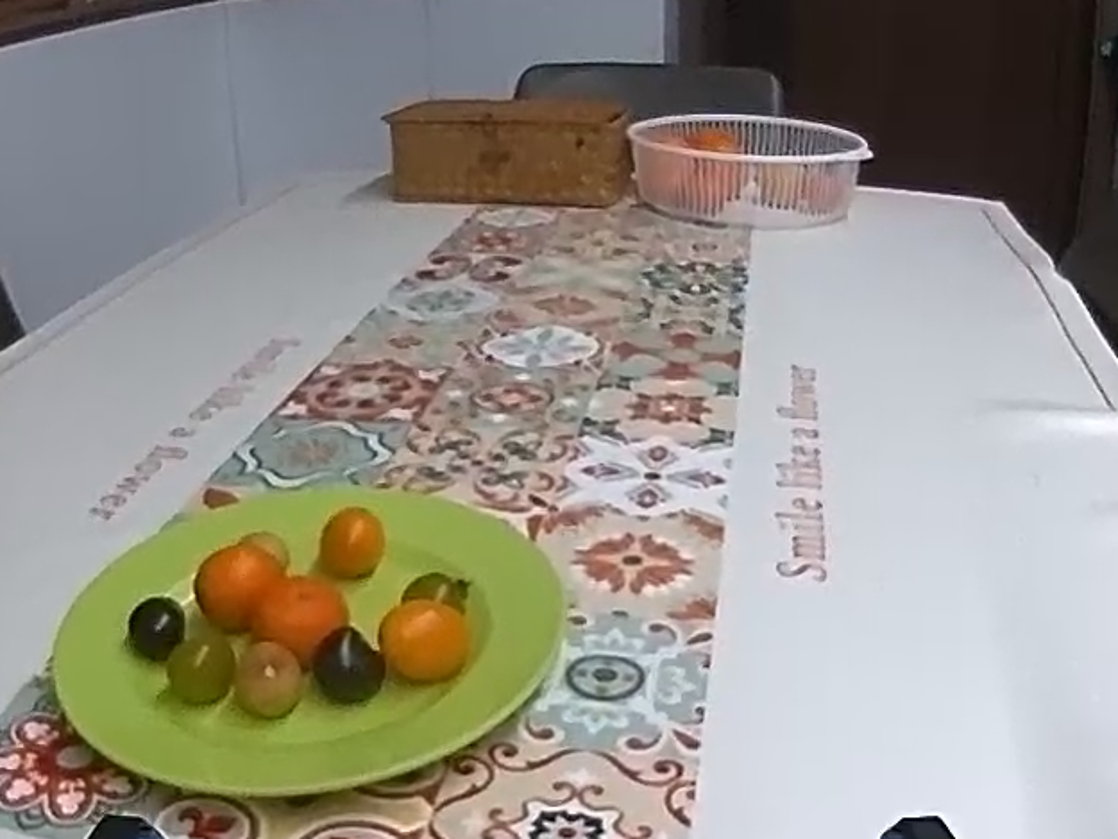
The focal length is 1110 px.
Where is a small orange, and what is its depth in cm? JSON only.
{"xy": [430, 635], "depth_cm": 43.3}
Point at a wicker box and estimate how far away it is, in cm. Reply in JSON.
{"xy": [460, 151], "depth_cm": 114.7}
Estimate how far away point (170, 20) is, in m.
1.821
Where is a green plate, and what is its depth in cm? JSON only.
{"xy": [211, 748], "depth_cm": 40.2}
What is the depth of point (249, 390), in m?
0.726
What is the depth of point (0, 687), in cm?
45.0
